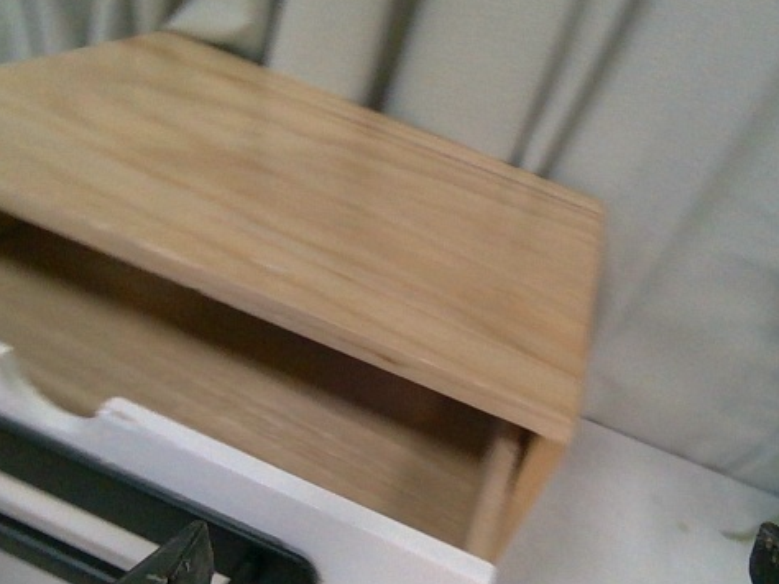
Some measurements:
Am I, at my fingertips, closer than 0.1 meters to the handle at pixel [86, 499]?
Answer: no
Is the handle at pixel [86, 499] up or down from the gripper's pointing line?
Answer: down
